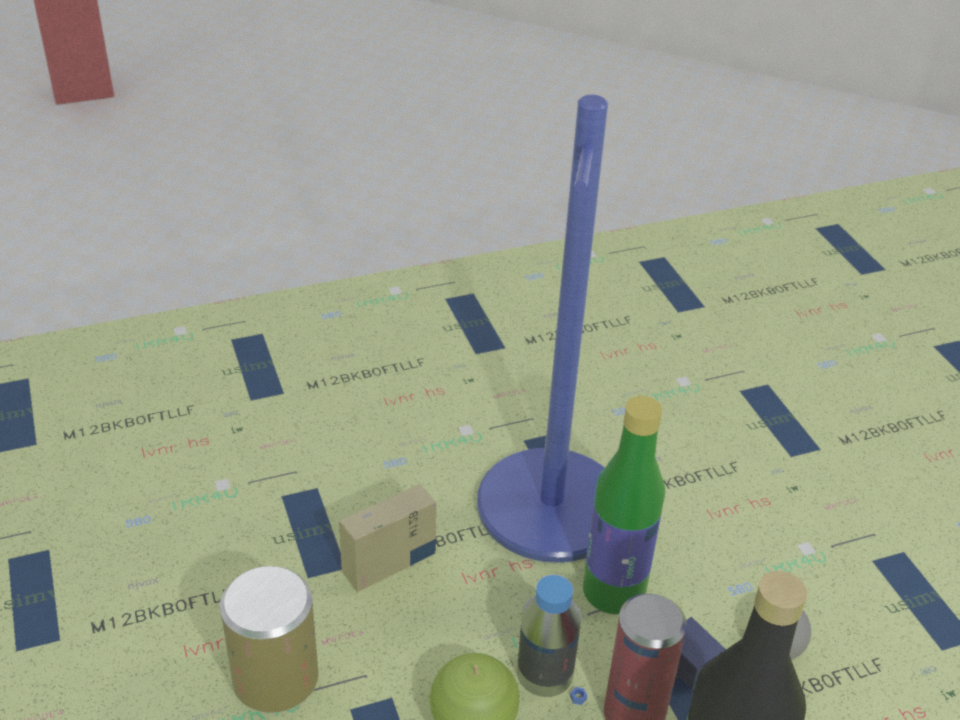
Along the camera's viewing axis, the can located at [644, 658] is 0.942 m out.
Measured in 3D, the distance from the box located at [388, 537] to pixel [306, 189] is 2.412 m.
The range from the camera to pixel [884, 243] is 1.602 m.
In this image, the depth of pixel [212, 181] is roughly 3.411 m.
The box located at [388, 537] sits 1.106 m from the camera.
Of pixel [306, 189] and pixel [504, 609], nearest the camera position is pixel [504, 609].
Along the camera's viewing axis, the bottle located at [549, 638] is 0.995 m out.
